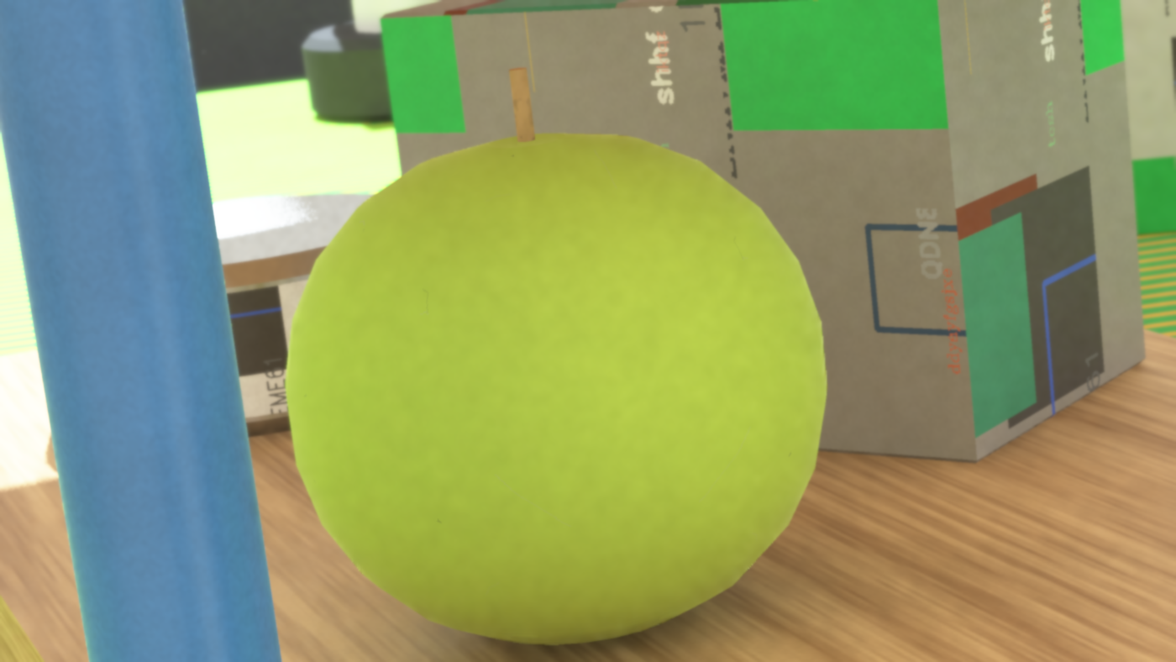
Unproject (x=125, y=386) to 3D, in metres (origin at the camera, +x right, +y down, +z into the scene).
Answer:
(-0.047, 0.006, 0.264)

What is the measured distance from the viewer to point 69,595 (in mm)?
423

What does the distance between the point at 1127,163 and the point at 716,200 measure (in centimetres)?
14.6

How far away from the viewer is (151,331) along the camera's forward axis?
0.866 ft

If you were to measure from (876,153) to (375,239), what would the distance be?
0.366ft

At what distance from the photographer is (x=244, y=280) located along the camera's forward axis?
1.645 ft

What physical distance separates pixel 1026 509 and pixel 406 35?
0.153 meters

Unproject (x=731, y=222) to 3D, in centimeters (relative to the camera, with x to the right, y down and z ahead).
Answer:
(2.0, -1.5, 35.4)

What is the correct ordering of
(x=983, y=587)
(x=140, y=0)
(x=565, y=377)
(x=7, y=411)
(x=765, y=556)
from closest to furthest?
(x=140, y=0)
(x=565, y=377)
(x=983, y=587)
(x=765, y=556)
(x=7, y=411)

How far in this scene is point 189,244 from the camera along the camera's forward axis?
0.265 metres

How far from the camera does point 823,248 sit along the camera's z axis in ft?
1.451

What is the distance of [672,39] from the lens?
45.0cm

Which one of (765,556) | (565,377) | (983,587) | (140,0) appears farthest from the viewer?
(765,556)

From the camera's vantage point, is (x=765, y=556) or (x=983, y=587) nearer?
(x=983, y=587)

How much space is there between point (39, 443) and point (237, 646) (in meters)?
0.263

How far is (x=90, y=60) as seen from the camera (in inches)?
10.13

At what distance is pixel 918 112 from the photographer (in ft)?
1.394

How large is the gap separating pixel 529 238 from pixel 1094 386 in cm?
16.4

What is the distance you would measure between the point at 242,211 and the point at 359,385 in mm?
225

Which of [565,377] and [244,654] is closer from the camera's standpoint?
[244,654]

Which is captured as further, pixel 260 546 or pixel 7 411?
pixel 7 411

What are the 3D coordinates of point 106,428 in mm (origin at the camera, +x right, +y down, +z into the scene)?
(-49, 10, 266)

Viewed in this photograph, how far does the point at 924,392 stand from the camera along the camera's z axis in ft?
1.436
